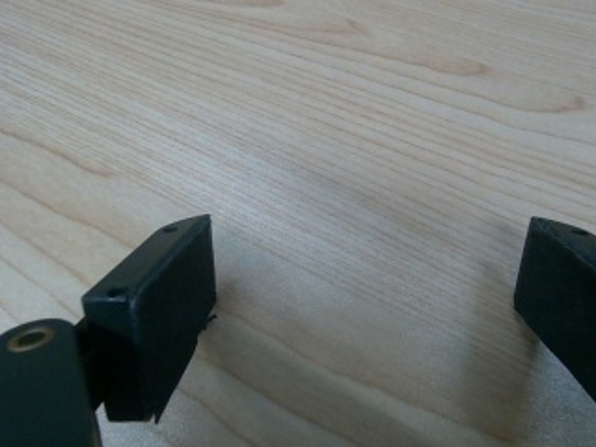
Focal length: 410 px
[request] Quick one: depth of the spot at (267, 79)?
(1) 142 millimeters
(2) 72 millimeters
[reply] (1)
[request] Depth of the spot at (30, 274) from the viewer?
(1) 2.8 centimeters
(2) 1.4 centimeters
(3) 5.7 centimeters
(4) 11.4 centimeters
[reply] (4)
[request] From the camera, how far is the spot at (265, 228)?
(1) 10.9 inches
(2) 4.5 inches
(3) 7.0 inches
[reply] (2)
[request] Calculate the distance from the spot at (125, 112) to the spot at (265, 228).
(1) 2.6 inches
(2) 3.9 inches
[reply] (1)
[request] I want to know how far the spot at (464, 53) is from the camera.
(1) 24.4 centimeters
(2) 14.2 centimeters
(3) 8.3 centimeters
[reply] (2)
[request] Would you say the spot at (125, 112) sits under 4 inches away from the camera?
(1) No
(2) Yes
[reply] (1)
